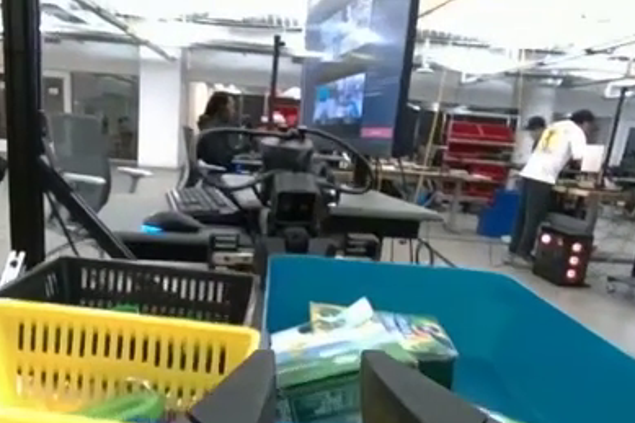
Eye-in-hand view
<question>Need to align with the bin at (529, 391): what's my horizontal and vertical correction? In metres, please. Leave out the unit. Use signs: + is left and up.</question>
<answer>-0.161, -0.135</answer>
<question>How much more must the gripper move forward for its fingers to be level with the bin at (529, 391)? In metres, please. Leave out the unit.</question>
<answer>0.205</answer>
